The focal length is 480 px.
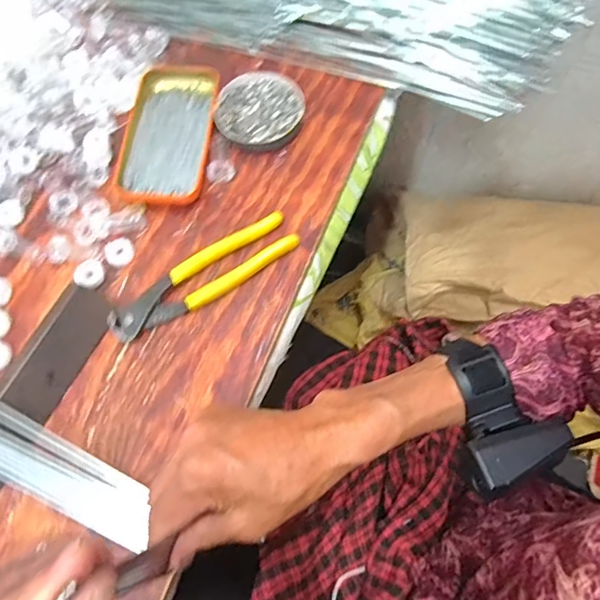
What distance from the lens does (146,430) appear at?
0.37 m

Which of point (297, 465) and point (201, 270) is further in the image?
point (201, 270)

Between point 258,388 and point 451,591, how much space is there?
0.706ft

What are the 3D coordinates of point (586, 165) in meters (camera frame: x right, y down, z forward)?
(0.494, -0.233, 0.828)

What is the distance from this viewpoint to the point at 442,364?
0.32 meters

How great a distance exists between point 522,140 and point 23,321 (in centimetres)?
81.3

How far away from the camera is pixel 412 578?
16.09 inches

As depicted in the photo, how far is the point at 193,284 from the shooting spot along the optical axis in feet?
1.33

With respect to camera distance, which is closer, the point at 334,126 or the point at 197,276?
the point at 197,276

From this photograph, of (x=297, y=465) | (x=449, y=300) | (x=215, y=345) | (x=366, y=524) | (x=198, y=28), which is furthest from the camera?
(x=449, y=300)

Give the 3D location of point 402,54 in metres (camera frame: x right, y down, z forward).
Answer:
(0.101, -0.243, 0.475)

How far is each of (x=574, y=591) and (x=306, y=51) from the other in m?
0.49

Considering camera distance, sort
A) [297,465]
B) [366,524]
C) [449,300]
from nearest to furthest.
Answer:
[297,465], [366,524], [449,300]

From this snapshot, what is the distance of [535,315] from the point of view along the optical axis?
32.1 cm

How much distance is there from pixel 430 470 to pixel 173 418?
0.27 m

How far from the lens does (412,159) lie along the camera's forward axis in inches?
38.11

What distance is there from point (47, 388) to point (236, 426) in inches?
6.77

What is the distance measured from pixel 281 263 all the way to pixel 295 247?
0.02m

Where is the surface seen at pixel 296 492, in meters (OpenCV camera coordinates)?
(-0.002, 0.112, 0.279)

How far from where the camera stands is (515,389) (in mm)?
303

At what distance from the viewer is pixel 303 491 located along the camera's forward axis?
0.28 m

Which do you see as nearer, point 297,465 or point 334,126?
point 297,465

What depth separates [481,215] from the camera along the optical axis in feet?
2.89
